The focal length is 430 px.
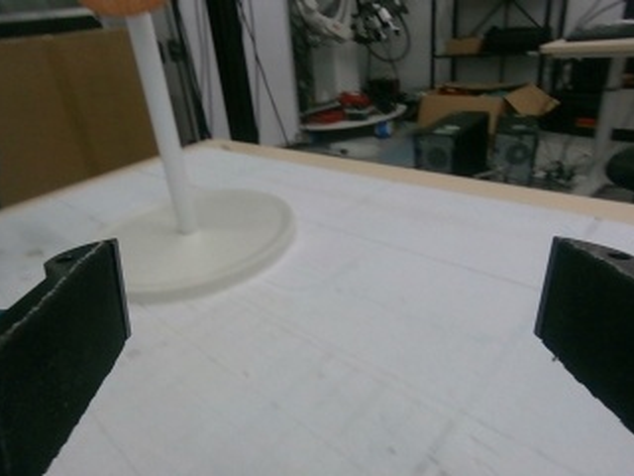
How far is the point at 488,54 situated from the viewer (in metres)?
2.996

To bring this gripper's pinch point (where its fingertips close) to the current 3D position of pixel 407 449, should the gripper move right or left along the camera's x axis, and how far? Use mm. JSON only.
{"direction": "right", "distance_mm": 40}

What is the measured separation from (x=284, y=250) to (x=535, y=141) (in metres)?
1.591

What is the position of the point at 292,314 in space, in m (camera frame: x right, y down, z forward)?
(-0.018, 0.053, 0.298)

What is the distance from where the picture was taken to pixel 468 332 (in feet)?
0.868

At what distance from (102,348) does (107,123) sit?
200.4 cm

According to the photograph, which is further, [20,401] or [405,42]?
[405,42]

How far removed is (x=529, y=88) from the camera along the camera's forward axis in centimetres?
248.1

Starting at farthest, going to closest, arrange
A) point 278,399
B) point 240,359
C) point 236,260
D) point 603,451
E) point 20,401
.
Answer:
1. point 236,260
2. point 240,359
3. point 278,399
4. point 603,451
5. point 20,401

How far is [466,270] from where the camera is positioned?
0.323m

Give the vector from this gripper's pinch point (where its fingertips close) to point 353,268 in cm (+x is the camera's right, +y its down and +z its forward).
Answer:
(2.8, 1.8, 23.0)

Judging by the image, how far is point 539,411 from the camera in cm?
21.2

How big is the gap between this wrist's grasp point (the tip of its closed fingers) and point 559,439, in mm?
160

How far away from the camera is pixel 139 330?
0.299m

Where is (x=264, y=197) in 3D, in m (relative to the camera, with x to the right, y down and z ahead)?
(-0.058, -0.044, 0.469)

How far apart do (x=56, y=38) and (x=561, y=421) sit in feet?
6.497

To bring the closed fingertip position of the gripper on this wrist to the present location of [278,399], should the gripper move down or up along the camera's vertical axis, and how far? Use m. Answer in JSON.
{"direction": "down", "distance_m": 0.081}

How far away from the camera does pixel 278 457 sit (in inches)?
7.94

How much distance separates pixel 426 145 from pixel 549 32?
69.37 inches

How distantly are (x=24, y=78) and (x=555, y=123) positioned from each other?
8.575 feet

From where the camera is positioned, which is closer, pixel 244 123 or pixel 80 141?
pixel 244 123

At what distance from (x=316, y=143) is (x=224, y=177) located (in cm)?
255.0

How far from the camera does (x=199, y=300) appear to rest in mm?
326

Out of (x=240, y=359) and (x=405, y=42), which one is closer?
(x=240, y=359)

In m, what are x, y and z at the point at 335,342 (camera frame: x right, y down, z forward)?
(0.011, 0.064, 0.269)

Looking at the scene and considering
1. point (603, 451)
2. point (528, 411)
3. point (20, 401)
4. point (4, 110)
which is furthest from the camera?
point (4, 110)

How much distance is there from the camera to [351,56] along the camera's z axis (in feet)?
10.395
